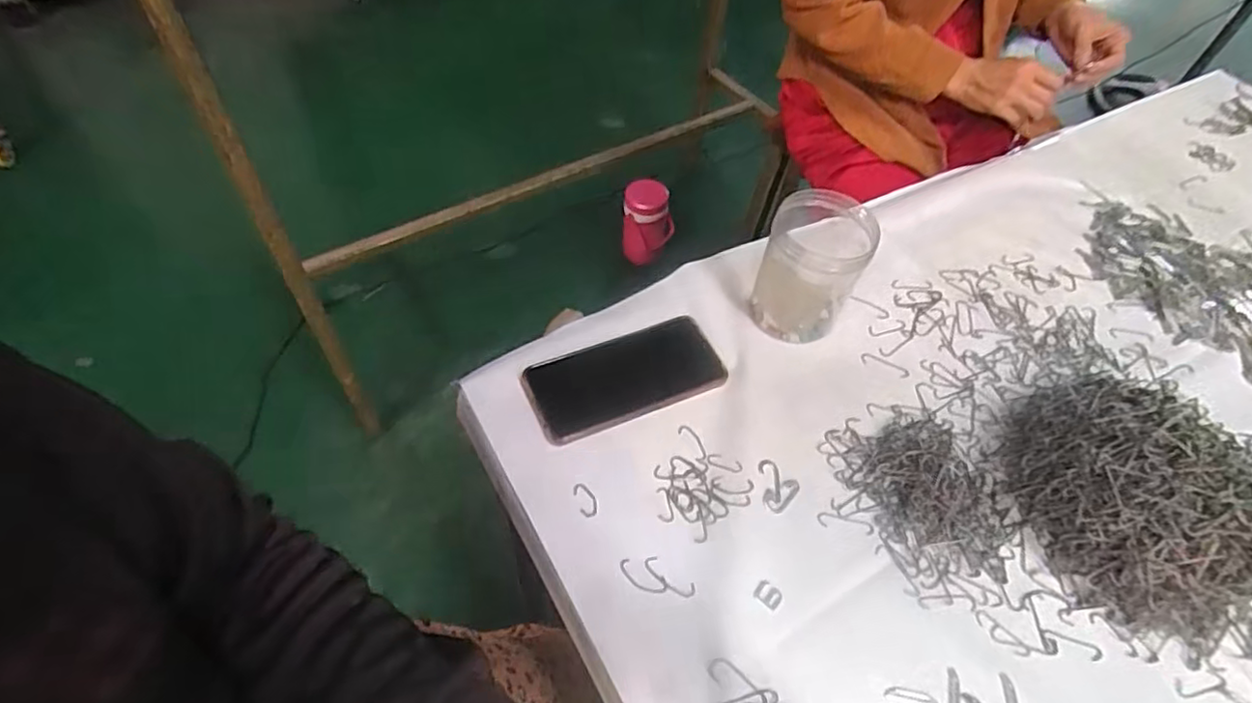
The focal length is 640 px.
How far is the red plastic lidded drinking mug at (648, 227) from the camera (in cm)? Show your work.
Edge pixels: (649, 178), (647, 264)
True size ~ 22.1 cm
Size in the image = sqrt((649 - 647)**2 + (264 - 178)**2) = 86 px
Distance = focal length * true size / size in the image = 640 * 22.1 / 86 = 164.5 cm
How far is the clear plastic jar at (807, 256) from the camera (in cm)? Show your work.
Edge pixels: (842, 194), (780, 340)
True size ~ 14.8 cm
Size in the image = sqrt((842 - 780)**2 + (340 - 194)**2) = 159 px
Distance = focal length * true size / size in the image = 640 * 14.8 / 159 = 59.6 cm
